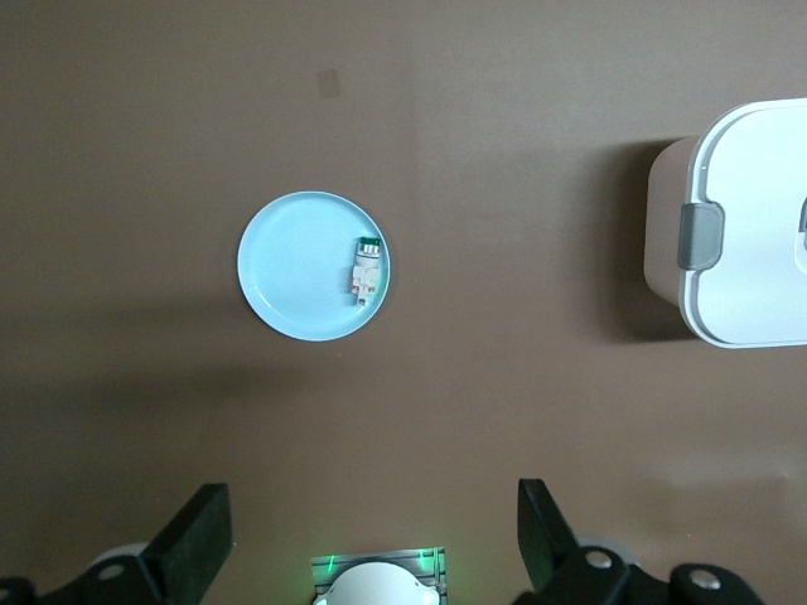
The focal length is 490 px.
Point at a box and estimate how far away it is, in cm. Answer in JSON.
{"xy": [757, 228], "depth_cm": 46.4}
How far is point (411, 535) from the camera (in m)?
0.709
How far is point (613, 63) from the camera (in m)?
0.567
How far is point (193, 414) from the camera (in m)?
0.651
